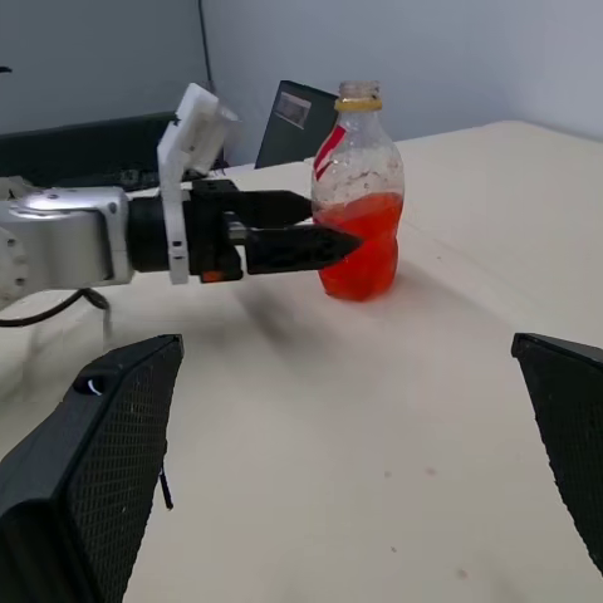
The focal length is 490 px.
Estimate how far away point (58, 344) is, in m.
0.357
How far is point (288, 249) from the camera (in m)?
0.294
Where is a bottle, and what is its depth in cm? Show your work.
Location: (358, 170)
Endpoints: (358, 82), (358, 300)
Size in pixels = 300 - 82 = 218 px
Real size: about 15.5 cm
Distance from the camera = focal length * real size / size in pixels = 490 * 15.5 / 218 = 34.8 cm
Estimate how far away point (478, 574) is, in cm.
20.0
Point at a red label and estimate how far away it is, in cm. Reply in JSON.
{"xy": [322, 162], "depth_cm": 33.4}
